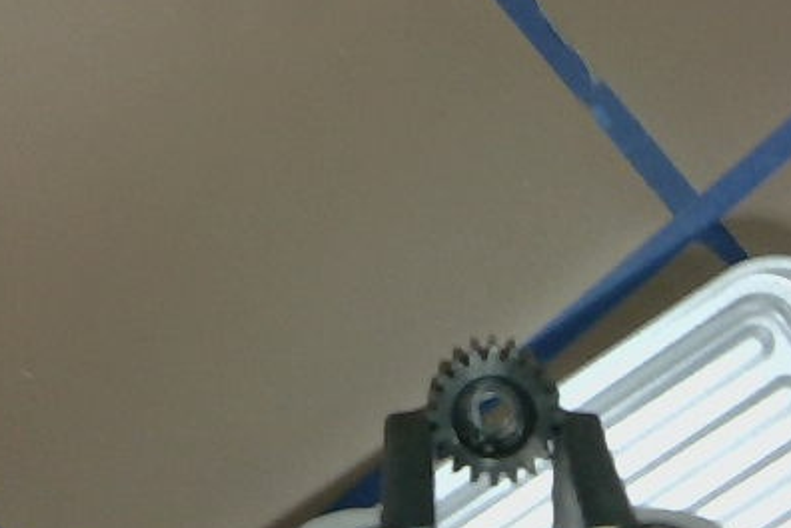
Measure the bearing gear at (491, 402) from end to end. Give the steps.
Real size ≈ 2.3 cm
Edges: (485, 341), (500, 476)
Apparent size = √((500 - 485)² + (476 - 341)²) = 136 px
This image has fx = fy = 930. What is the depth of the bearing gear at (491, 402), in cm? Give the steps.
Depth = focal length × real size / apparent size = 930 × 2.3 / 136 = 15.7 cm
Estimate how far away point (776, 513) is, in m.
0.300
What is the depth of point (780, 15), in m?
0.280
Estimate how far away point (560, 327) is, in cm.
29.3
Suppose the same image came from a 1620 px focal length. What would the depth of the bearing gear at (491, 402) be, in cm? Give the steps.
Depth = focal length × real size / apparent size = 1620 × 2.3 / 136 = 27.4 cm
